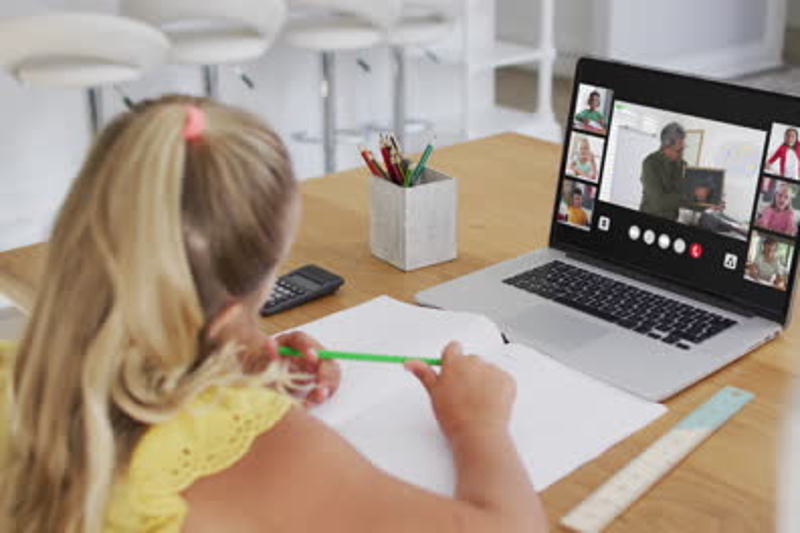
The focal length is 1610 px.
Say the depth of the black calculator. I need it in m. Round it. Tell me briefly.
1.9 m from the camera.
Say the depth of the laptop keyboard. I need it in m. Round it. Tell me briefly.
1.8 m from the camera.
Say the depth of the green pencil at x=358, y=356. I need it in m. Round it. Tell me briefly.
1.6 m from the camera.
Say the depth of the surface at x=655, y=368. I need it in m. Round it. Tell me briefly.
1.7 m from the camera.
